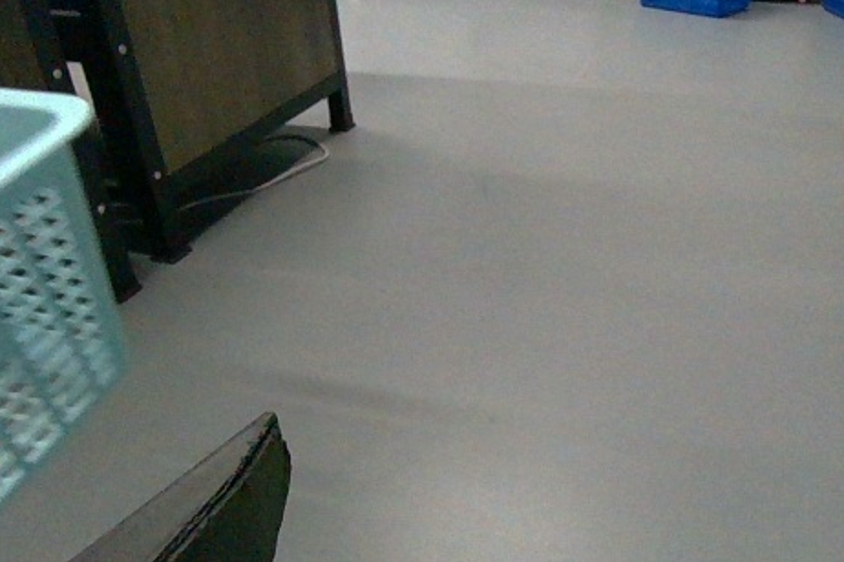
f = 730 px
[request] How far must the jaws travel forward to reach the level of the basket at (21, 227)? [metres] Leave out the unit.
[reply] 0.26
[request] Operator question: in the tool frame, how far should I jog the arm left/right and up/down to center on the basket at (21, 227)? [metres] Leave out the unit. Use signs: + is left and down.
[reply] [+0.26, +0.10]
